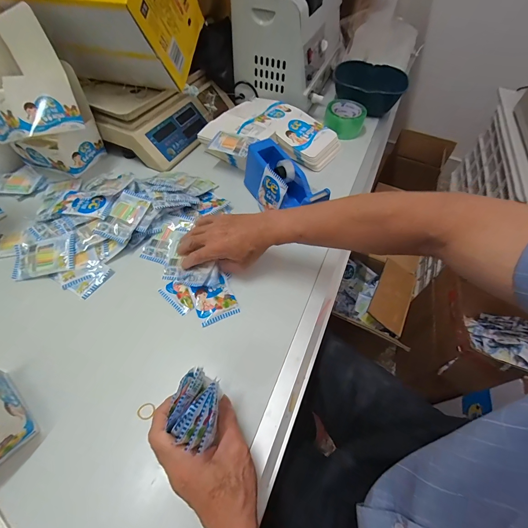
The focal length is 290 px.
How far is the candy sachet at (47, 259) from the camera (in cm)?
47.4
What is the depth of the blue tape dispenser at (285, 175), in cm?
55.8
